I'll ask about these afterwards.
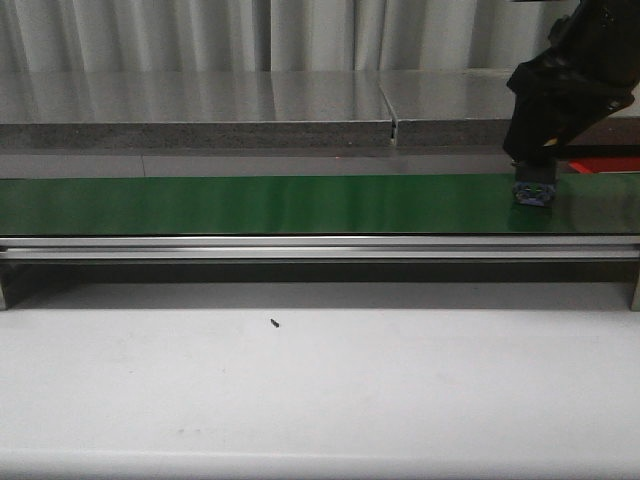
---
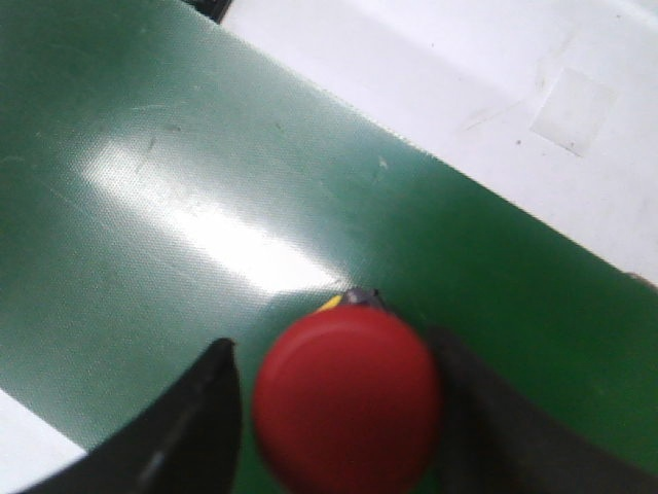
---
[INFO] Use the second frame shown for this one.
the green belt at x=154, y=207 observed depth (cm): 18.2
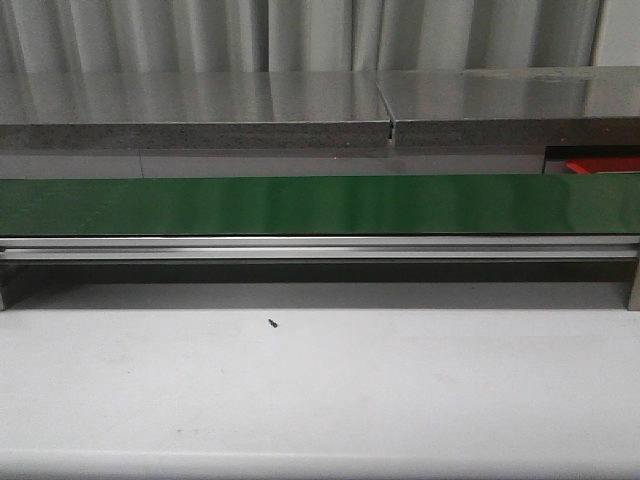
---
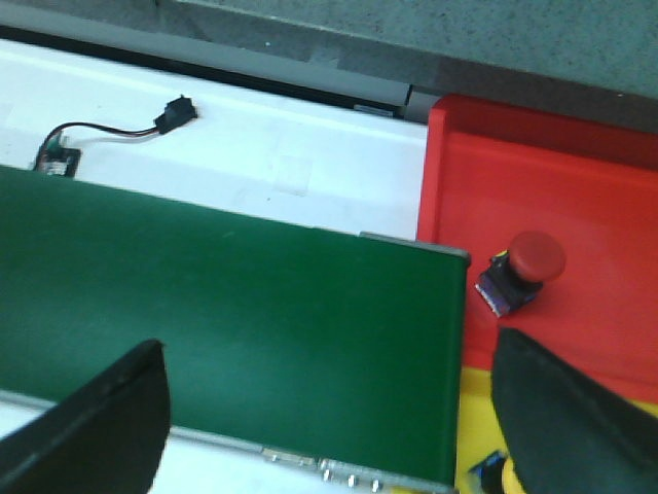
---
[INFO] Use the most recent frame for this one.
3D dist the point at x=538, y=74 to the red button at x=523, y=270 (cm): 16.4
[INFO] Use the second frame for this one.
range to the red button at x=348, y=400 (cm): 10.7
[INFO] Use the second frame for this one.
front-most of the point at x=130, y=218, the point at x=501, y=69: point at x=130, y=218
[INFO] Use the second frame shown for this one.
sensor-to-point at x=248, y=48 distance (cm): 19.1
